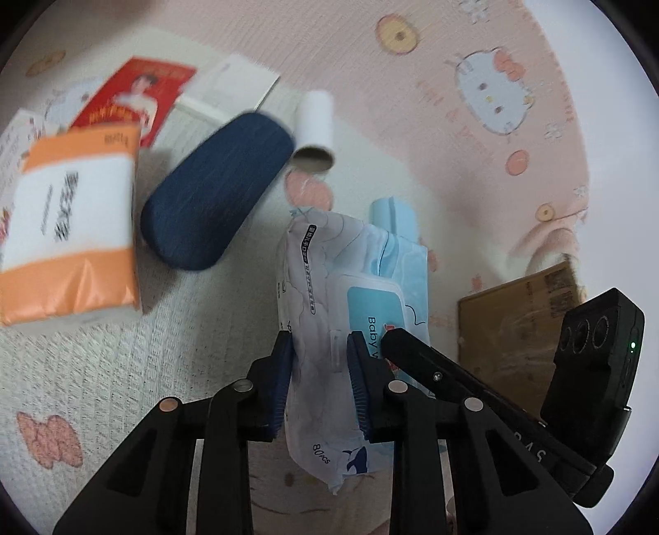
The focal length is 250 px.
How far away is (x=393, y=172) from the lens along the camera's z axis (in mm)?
345

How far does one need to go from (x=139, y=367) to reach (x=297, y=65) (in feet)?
1.190

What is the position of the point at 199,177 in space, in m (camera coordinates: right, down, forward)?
(-0.078, -0.060, 0.137)

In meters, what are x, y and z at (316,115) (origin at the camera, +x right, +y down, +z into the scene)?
(-0.008, -0.160, 0.221)

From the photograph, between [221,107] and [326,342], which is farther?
[221,107]

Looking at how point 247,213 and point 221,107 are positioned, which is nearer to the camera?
point 247,213

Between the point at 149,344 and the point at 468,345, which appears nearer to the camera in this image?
the point at 149,344

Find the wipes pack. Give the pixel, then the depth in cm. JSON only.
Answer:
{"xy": [317, 288], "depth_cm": 12.9}

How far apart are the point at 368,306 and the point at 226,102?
0.224m

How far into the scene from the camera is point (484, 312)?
313 millimetres

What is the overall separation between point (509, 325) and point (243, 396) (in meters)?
0.337

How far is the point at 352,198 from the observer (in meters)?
0.269

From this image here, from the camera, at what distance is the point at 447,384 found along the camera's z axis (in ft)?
0.333

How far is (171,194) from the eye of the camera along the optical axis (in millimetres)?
124

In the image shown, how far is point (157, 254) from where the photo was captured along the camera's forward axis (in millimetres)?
124

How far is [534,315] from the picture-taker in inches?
9.45

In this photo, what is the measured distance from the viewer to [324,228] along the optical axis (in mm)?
142
